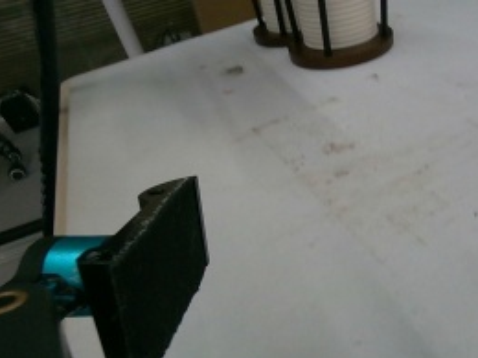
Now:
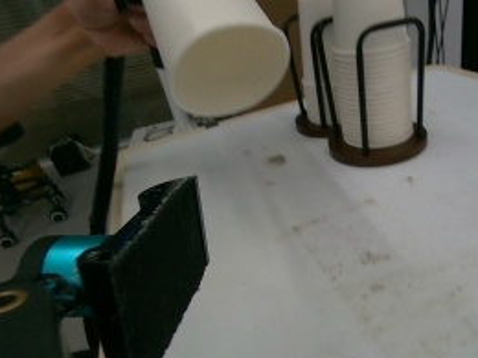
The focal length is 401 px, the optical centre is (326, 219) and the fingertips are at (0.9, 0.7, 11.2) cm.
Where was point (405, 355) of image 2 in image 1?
[370, 229]
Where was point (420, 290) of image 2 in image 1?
[385, 172]
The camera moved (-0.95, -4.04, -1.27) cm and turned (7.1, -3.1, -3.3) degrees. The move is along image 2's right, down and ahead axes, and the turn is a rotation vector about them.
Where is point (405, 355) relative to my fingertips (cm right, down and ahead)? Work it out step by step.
Match in image 1: (370, 229)
Lens distortion: small
Without the rotation = (370, 229) rotated by (-7.1, 3.1, 3.3) degrees = (391, 283)
Parallax in y = 283 - 355 = -72 px
Pixels from centre = 283 - 219 = 64 px
Depth = (focal length * move down - pixels from centre * move ahead) / parallax = (401 * (-4.04) - 64 * (-1.27)) / (-72) = (-1620.04 - (-81.28)) / (-72) = -1538.76 / (-72) = 21.4 cm
Right of the camera = (x - centre x) * depth / focal length = (405 - 326) * 21.4 / 401 = 4.2 cm
Down from the camera = (y - centre y) * depth / focal length = (355 - 219) * 21.4 / 401 = 7.3 cm
Offset = (right, down, depth) - fingertips = (4.2, 7.3, 21.4) - (0.9, 0.7, 11.2) = (3.3, 6.6, 10.2) cm
Is that point where the fingertips would close? no
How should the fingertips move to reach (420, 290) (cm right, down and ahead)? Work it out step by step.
Match in image 1: (385, 172)
Lens distortion: small
Without the rotation = (385, 172) rotated by (-7.1, 3.1, 3.3) degrees = (408, 226)
Parallax in y = 226 - 290 = -64 px
Pixels from centre = 226 - 219 = 7 px
Depth = (focal length * move down - pixels from centre * move ahead) / parallax = (401 * (-4.04) - 7 * (-1.27)) / (-64) = (-1620.04 - (-8.89)) / (-64) = -1611.15 / (-64) = 25.2 cm
Right of the camera = (x - centre x) * depth / focal length = (420 - 326) * 25.2 / 401 = 5.9 cm
Down from the camera = (y - centre y) * depth / focal length = (290 - 219) * 25.2 / 401 = 4.5 cm
Offset = (right, down, depth) - fingertips = (5.9, 4.5, 25.2) - (0.9, 0.7, 11.2) = (5.0, 3.8, 14.0) cm
Is that point where the fingertips would close? no
